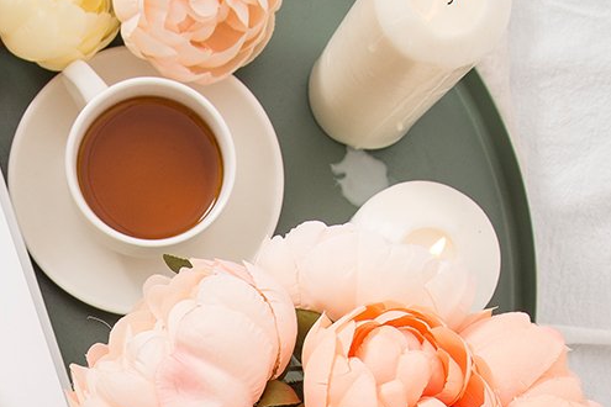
Would the brown tea in cup near <149, 167> go between two walls 4 cm apart? (yes/no) no
What's the camera depth reading for the white teacup near <124, 93>? ~73.9 cm
How wide is the white saucer near <85, 244>, so I know how far to open the claw? ~14.3 cm
In the actual world, the white teacup near <124, 93> is how far from the white pillar candle near <410, 38>? ~14.3 cm
how wide the white teacup near <124, 93> is? ~8.5 cm
Find the distance between the white saucer near <85, 244> and the camera. ~77.9 cm
